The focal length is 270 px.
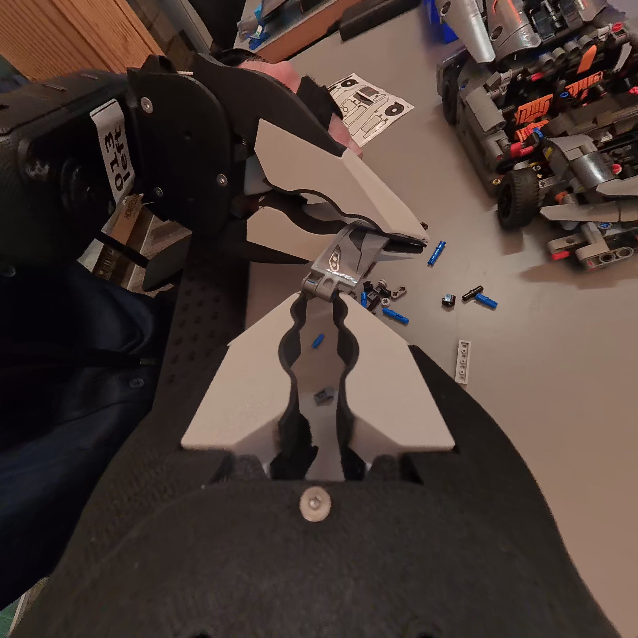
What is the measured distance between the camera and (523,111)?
0.220m

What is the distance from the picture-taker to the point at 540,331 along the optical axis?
7.35 inches

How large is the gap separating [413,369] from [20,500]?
291 mm

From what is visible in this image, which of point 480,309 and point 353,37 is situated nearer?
point 480,309

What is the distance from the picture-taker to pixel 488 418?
70 mm

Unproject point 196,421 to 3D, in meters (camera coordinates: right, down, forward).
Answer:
(-0.031, 0.026, 0.068)

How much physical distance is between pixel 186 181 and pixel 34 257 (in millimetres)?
81

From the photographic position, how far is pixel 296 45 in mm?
524

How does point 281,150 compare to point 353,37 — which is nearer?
point 281,150

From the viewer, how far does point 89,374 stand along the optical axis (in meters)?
0.263

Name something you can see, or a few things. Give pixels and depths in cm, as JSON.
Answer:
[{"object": "wood-slat wall panel", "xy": [69, 31], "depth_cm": 42.8}]

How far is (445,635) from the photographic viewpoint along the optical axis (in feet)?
0.119

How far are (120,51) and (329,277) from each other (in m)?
0.684

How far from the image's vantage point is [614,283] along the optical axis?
18.1 cm

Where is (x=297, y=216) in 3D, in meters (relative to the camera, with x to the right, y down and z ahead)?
(-0.012, -0.059, 0.154)

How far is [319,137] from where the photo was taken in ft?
0.395

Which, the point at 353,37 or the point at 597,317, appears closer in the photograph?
the point at 597,317

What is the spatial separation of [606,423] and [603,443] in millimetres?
12
